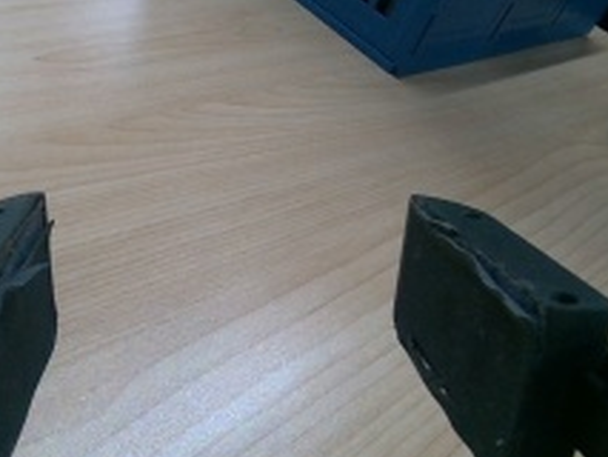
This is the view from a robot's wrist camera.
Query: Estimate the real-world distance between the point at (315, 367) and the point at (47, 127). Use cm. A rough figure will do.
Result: 14 centimeters
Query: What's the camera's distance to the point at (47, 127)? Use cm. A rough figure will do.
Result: 24 centimeters
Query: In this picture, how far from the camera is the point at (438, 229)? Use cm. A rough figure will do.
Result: 10 centimeters
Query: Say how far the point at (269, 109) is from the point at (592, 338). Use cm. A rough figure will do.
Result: 24 centimeters
